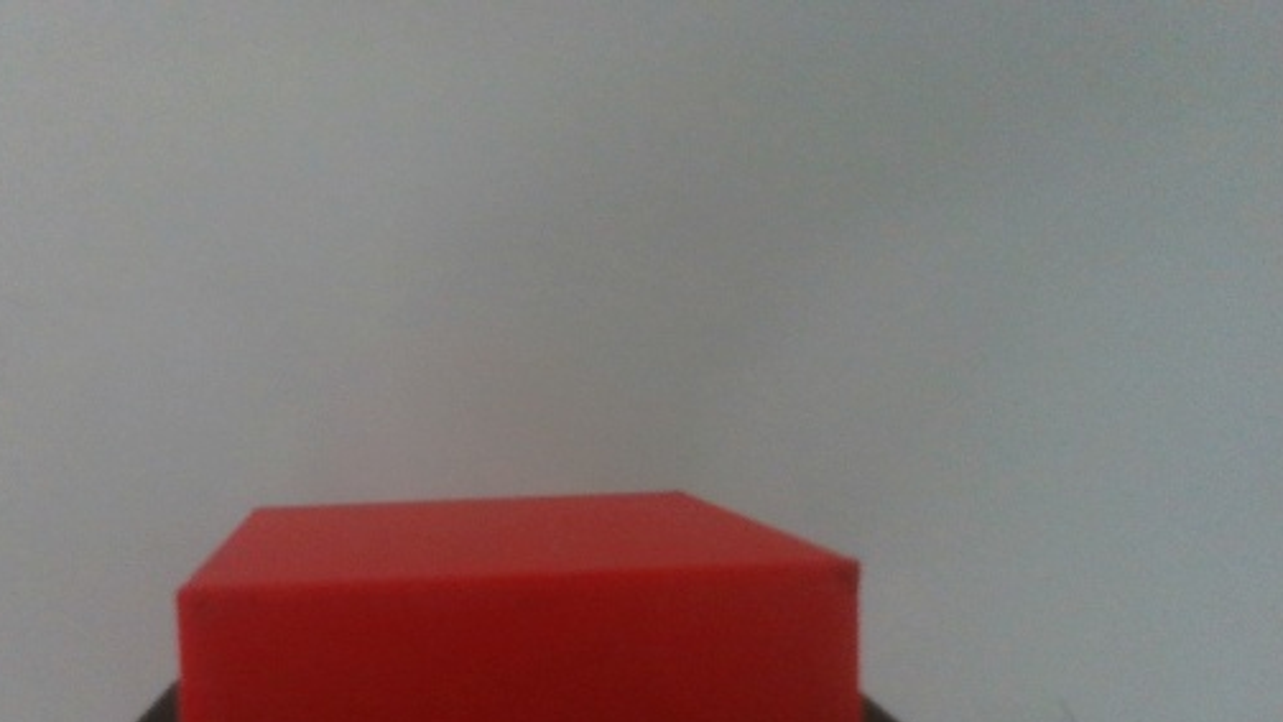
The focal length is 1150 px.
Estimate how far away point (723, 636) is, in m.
0.096
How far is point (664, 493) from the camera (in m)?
0.168
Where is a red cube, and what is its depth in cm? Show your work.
Pixel: (521, 702)
Edges: (179, 705), (860, 705)
Apparent size = 860 - 179 = 681 px
Actual size ≈ 5.6 cm
Distance = focal length * actual size / apparent size = 1150 * 5.6 / 681 = 9.5 cm
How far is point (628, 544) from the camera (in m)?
0.113
